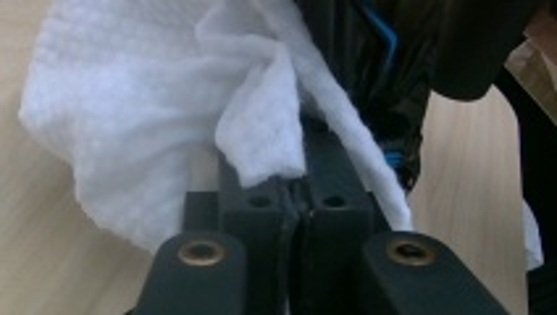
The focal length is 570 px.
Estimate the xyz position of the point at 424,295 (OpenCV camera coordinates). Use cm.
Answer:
(1.6, 1.5, 6.6)

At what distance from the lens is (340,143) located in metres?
0.098

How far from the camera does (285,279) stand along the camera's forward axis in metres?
0.085

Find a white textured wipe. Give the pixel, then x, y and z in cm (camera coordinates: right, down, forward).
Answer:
(172,74), at (-2.1, -1.6, 10.7)

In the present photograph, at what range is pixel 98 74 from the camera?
11.3 centimetres

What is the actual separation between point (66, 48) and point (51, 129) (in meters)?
0.018

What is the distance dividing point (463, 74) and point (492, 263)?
15.3cm

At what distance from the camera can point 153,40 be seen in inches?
4.58

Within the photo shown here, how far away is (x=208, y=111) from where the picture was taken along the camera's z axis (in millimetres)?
107

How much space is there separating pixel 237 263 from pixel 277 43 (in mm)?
44

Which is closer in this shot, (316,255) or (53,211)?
(316,255)

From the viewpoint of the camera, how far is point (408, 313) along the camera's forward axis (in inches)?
2.45

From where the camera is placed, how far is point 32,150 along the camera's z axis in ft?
0.538

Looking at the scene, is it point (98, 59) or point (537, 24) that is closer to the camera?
point (98, 59)

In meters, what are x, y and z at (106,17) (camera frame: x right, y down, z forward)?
(-0.038, -0.031, 0.120)

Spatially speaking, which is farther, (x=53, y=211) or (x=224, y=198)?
(x=53, y=211)

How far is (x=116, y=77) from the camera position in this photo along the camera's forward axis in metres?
0.111

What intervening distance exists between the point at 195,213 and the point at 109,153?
0.094ft
